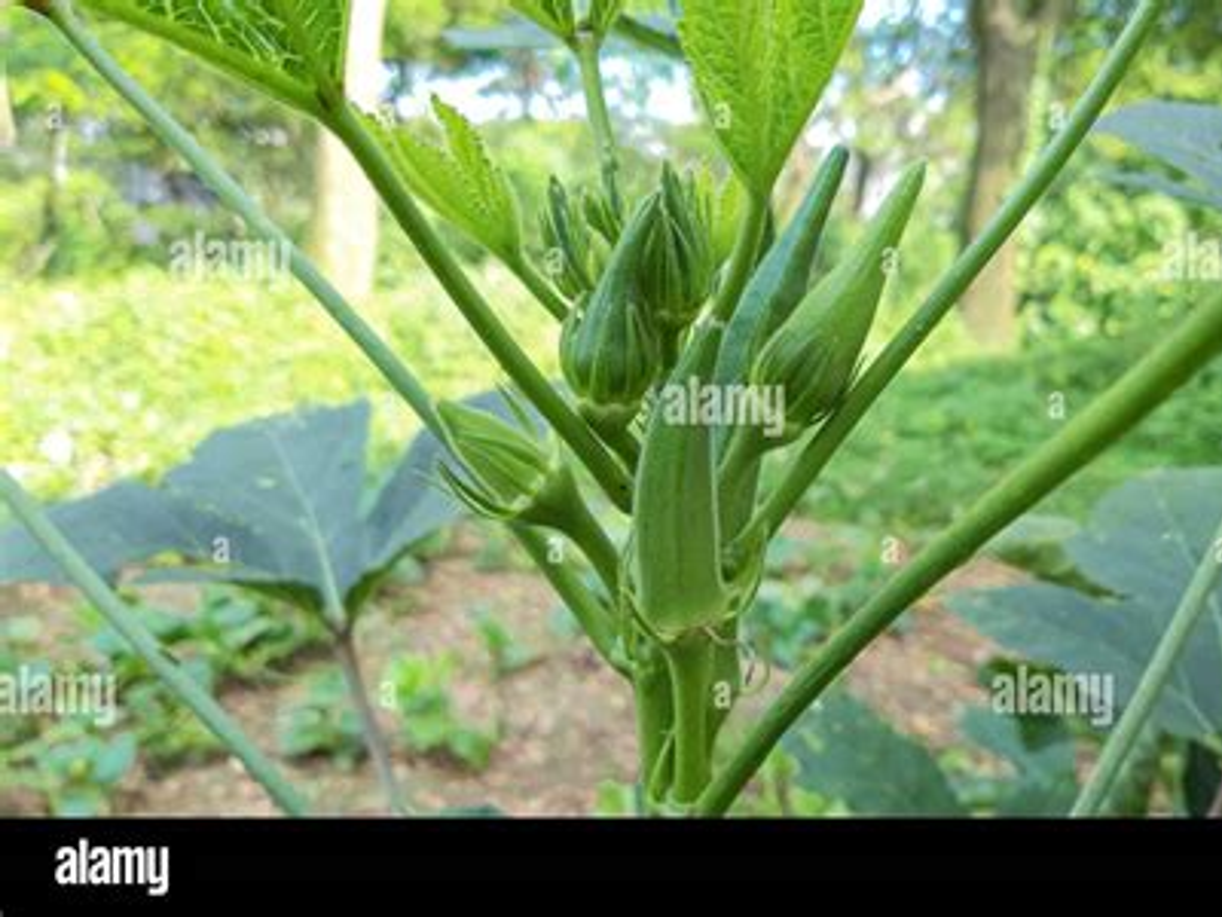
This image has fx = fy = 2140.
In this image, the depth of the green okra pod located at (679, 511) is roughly 57.5 cm.
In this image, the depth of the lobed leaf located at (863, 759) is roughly 92.4 cm.
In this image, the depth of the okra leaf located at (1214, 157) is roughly 83.2 cm.
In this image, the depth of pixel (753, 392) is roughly 61.1 cm.
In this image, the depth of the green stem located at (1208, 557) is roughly 73.1 cm.
